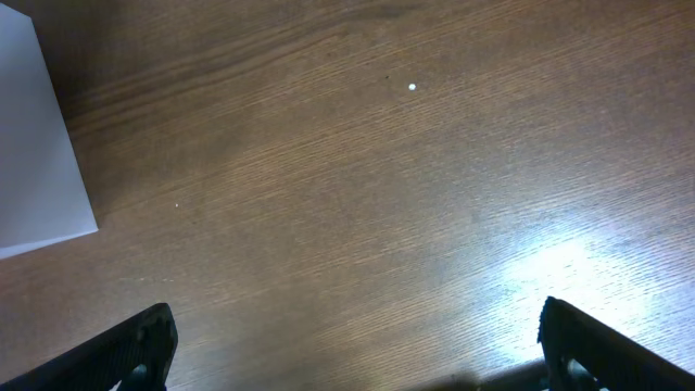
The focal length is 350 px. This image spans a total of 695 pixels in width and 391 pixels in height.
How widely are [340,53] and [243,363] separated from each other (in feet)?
0.90

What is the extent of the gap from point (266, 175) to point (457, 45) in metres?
0.19

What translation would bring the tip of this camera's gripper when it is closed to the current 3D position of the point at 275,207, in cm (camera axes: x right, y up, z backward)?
(-5.8, 2.3, -20.2)

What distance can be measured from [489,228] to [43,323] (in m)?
0.39

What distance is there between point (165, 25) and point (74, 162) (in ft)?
0.46

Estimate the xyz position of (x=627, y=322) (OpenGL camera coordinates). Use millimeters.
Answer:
(236, -106, -291)

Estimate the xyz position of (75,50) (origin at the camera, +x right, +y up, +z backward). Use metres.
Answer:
(-0.229, 0.123, -0.298)

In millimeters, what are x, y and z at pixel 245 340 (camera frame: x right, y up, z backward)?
(-85, -126, -302)

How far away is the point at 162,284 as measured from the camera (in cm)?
30.3

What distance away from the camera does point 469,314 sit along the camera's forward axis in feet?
0.97

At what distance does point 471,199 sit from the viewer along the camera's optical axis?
292 mm

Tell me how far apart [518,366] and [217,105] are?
1.101ft

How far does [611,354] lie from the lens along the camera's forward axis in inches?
2.48

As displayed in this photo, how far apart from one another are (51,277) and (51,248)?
0.085ft

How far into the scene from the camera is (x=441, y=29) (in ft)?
0.94

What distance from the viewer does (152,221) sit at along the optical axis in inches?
11.84

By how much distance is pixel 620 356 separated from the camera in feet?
0.20

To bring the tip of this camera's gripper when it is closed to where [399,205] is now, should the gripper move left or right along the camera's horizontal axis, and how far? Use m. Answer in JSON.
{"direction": "right", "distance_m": 0.046}

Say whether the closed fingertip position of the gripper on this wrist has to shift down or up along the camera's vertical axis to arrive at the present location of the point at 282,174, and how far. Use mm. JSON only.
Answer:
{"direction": "up", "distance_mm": 52}

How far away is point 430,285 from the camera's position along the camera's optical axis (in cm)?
29.5

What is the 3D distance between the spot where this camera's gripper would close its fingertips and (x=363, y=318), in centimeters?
21.6

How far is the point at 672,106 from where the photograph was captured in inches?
11.17
